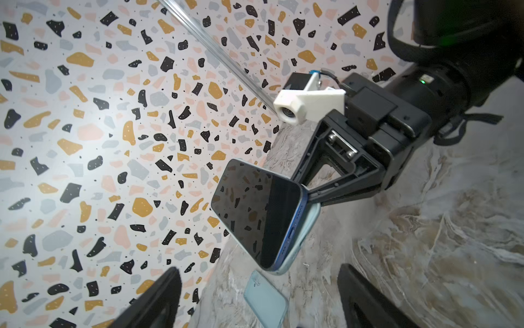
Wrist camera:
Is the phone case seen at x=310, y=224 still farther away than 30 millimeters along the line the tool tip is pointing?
yep
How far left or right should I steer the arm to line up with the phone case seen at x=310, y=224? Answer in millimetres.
right by 44 millimeters
